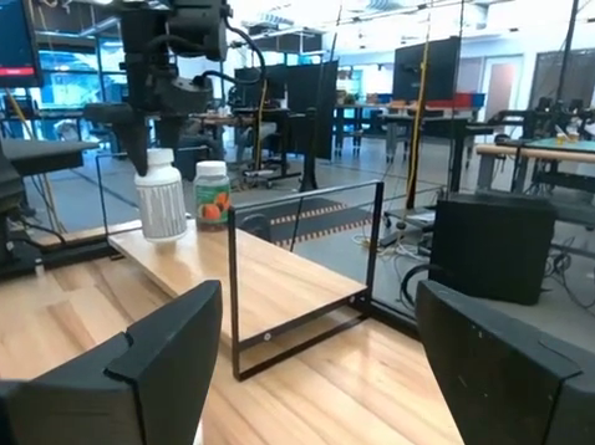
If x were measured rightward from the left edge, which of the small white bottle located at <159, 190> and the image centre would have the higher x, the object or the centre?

the centre

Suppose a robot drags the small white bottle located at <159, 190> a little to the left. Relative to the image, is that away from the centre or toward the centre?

away from the centre

